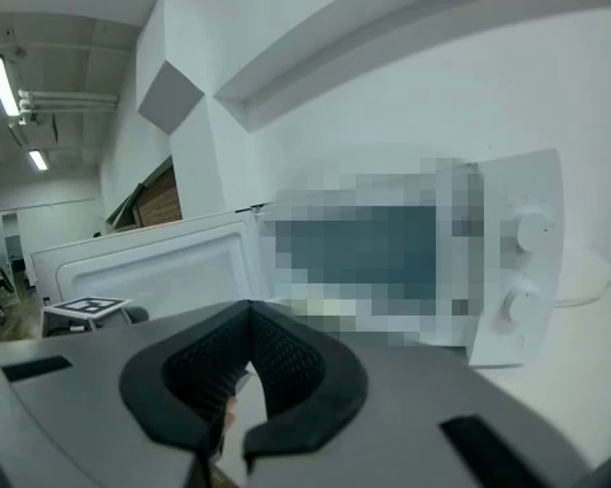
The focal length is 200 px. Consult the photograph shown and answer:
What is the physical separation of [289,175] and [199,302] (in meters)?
0.55

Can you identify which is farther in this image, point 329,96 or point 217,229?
point 329,96

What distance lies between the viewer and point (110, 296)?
0.606ft

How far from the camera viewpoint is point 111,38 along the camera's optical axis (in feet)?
2.40

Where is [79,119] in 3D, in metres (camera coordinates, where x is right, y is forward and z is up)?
(-3.399, 1.477, 1.791)

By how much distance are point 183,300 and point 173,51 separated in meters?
0.84

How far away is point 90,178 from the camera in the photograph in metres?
2.75

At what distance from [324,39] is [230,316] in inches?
29.04

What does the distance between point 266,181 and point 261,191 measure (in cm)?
4.9

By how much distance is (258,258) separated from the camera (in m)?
0.37

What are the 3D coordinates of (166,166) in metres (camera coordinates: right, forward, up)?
(-0.926, 1.077, 0.504)

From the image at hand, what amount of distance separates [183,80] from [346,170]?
2.217 ft

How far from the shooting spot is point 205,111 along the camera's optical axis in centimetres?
58.2

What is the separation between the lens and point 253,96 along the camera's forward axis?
0.66 metres

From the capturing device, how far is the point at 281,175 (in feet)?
2.37

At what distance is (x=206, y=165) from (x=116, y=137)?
2.41m

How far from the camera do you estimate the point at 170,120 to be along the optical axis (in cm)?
67.9

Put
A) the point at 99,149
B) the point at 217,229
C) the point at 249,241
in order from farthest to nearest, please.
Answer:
the point at 99,149 → the point at 249,241 → the point at 217,229

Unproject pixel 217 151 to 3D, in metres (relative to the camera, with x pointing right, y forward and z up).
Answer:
(-0.303, 0.610, 0.321)

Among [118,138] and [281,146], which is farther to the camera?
[118,138]

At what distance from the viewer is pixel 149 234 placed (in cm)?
21.5

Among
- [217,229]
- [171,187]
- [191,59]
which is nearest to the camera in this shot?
[217,229]

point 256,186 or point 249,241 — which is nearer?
point 249,241
